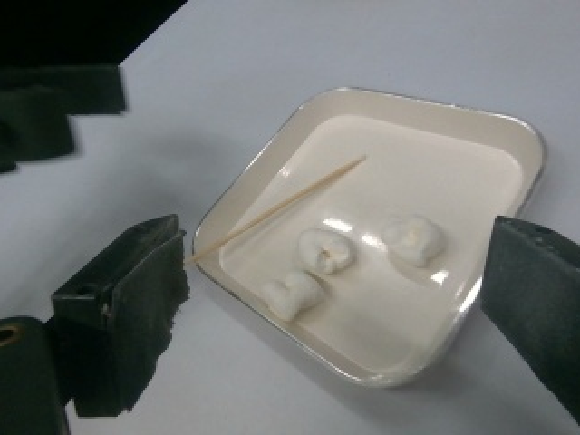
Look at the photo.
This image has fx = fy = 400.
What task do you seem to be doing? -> I seem to be handling the tray or the items in it, though the exact task isn't clear.
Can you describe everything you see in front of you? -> I see a shallow, pale tray with rounded corners and a shiny rim on a plain light surface. Inside are three small, soft-looking white lumps, and a thin wooden stick rests across one side with its end over the rim. The dark jaws of my gripper are on either side of the view.
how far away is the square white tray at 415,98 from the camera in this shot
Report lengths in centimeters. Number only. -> 22.8
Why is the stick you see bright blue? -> It isn't blue; the stick is a light tan wood colour.
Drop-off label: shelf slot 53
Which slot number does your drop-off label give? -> Slot 53
